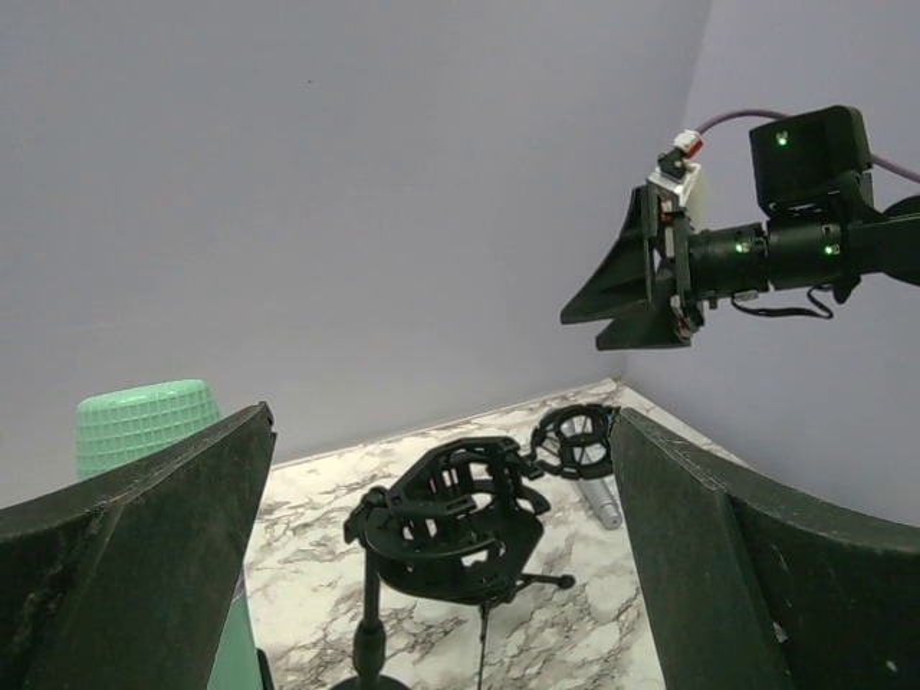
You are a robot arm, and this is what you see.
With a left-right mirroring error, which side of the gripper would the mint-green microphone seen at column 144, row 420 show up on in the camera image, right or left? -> Right
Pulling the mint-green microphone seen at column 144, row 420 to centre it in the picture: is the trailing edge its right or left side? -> Left
